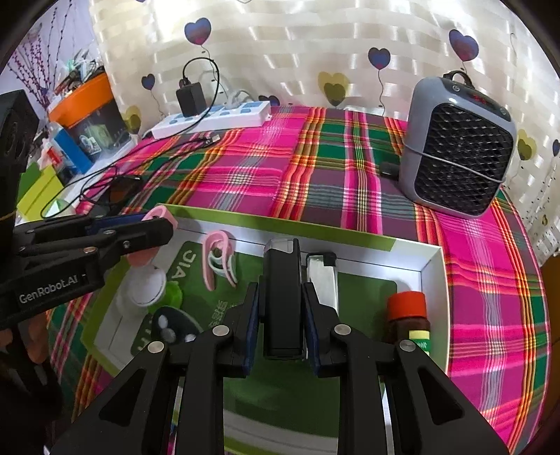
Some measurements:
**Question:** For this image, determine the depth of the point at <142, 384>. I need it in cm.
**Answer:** 4.5 cm.

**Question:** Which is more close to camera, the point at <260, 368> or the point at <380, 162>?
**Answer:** The point at <260, 368>.

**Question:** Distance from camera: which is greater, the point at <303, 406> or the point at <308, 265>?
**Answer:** The point at <308, 265>.

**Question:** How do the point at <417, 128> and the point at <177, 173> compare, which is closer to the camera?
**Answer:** The point at <417, 128>.

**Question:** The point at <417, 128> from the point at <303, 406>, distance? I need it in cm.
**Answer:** 22.2 cm.

